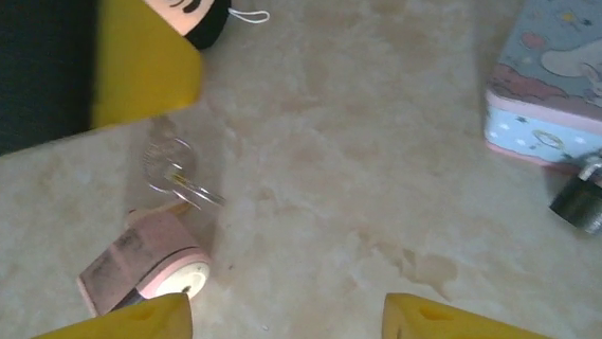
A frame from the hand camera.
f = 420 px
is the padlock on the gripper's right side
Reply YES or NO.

YES

